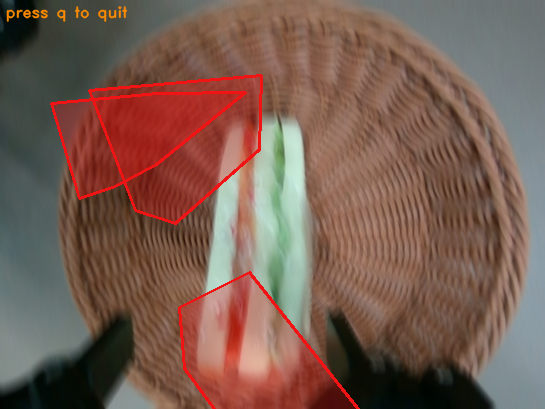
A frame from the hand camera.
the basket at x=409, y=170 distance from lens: 226 millimeters
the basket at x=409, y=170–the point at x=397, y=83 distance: 62 millimeters
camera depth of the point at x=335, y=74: 211 millimeters
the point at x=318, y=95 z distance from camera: 227 millimeters
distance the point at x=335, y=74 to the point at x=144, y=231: 184 millimeters
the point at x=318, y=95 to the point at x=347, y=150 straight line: 43 millimeters
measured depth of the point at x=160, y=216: 257 millimeters
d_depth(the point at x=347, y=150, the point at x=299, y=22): 45 millimeters
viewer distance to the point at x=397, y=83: 191 millimeters
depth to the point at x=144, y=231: 262 millimeters
